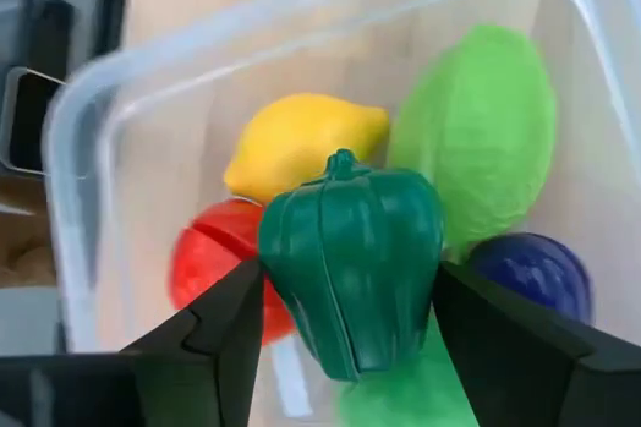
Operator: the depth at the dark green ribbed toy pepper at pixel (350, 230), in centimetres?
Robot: 9.1 centimetres
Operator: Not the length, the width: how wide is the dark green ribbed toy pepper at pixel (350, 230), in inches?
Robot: 1.7 inches
